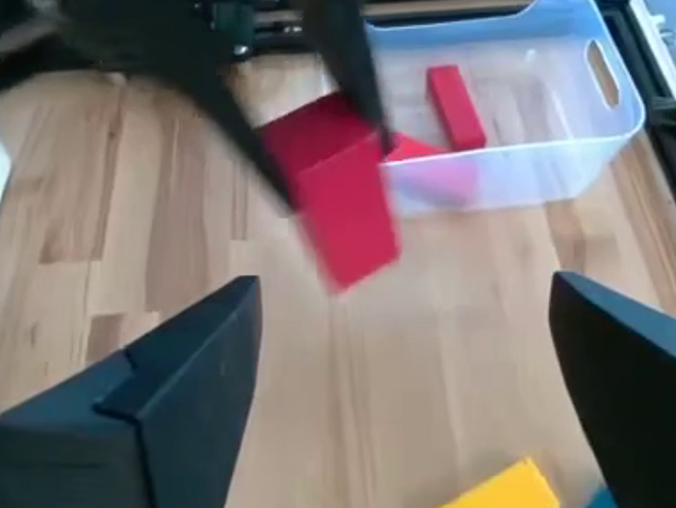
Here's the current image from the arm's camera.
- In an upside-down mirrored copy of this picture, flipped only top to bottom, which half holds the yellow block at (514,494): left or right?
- right
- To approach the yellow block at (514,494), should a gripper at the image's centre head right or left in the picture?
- right
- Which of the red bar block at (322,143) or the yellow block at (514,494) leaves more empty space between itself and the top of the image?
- the yellow block
